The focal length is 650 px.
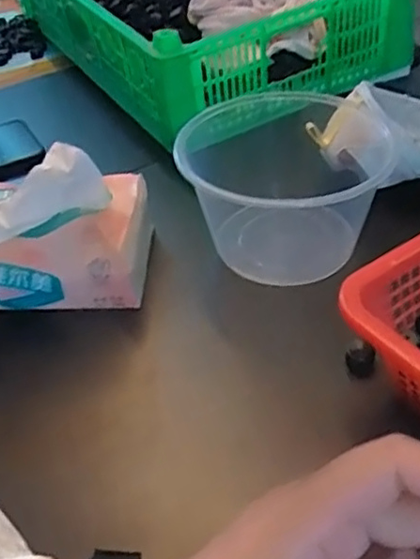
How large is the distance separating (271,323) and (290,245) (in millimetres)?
92

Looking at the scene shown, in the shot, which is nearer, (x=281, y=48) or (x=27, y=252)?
(x=27, y=252)

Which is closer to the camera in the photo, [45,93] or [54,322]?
[54,322]

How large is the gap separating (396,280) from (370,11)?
36.5 centimetres

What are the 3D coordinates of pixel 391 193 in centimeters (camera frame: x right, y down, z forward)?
(14.4, -6.8, 50.9)

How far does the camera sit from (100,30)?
644 mm

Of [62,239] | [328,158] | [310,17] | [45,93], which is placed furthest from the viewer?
[45,93]

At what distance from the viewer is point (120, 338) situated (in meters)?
0.434

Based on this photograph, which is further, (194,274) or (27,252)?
(194,274)

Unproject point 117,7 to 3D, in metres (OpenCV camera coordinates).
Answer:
(-0.099, -0.292, 0.678)

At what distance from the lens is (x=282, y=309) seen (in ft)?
1.727

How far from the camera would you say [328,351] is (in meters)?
0.526

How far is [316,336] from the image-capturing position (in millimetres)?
525

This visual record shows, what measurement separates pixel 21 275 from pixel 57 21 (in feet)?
1.489

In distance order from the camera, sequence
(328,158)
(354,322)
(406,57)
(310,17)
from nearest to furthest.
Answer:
1. (354,322)
2. (328,158)
3. (310,17)
4. (406,57)

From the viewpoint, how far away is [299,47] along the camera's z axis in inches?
24.77

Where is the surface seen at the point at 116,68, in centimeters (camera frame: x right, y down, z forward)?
(-9.4, -21.4, 64.7)

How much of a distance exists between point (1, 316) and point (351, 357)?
0.776 ft

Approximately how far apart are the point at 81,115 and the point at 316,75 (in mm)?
253

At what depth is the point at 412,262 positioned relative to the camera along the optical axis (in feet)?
1.169

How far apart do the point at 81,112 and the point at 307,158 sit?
249mm

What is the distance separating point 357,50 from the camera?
626mm

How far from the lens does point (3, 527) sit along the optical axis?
11.50 inches
